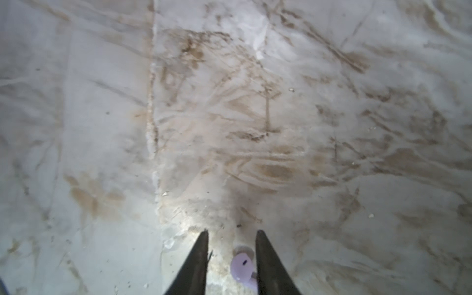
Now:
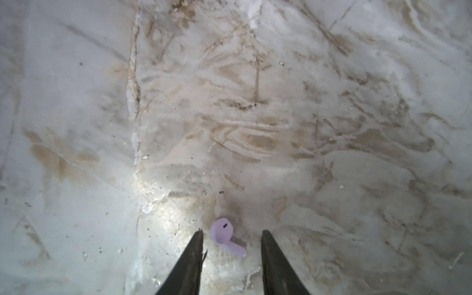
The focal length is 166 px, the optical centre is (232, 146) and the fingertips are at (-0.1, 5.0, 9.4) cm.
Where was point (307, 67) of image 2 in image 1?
[319, 91]
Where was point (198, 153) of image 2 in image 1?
[214, 187]
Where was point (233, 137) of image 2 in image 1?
[247, 168]
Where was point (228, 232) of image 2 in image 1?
[248, 268]
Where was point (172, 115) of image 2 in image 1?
[187, 151]
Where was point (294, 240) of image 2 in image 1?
[321, 276]
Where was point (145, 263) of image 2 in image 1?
out of view
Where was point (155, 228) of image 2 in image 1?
[177, 263]
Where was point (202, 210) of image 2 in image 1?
[221, 244]
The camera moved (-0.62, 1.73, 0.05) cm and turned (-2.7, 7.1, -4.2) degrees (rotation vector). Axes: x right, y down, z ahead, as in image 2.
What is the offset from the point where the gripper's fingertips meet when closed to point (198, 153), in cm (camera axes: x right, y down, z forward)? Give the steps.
In image 1: (214, 187)
Lens distortion: small
Without the rotation = (214, 187) rotated by (2.7, -7.1, 4.2) degrees = (190, 177)
Parallax in y = 177 - 153 = 24 px
Pixels from centre = 177 - 146 = 31 px
Depth = (focal length · move down - pixels from centre · move ahead) / parallax = (166 · 1.73 - 31 · 0.05) / 24 = (287.18 - 1.55) / 24 = 285.63 / 24 = 11.9 cm
Right of the camera = (x - centre x) · depth / focal length = (198 - 232) · 11.9 / 166 = -2.4 cm
Down from the camera = (y - centre y) · depth / focal length = (153 - 146) · 11.9 / 166 = 0.5 cm
From the fingertips = (right, down, depth) - fingertips = (-2.4, 0.5, 11.9) - (-0.1, 5.0, 9.4) = (-2.3, -4.5, 2.5) cm
Between the fingers? no
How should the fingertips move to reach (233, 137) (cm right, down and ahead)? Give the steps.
In image 1: (247, 168)
Lens distortion: small
Without the rotation = (247, 168) rotated by (2.7, -7.1, 4.2) degrees = (225, 160)
Parallax in y = 160 - 137 = 23 px
Pixels from centre = 160 - 146 = 14 px
Depth = (focal length · move down - pixels from centre · move ahead) / parallax = (166 · 1.73 - 14 · 0.05) / 23 = (287.18 - 0.7) / 23 = 286.48 / 23 = 12.5 cm
Right of the camera = (x - centre x) · depth / focal length = (233 - 232) · 12.5 / 166 = 0.1 cm
Down from the camera = (y - centre y) · depth / focal length = (137 - 146) · 12.5 / 166 = -0.7 cm
From the fingertips = (right, down, depth) - fingertips = (0.1, -0.7, 12.5) - (-0.1, 5.0, 9.4) = (0.2, -5.7, 3.1) cm
Between the fingers? no
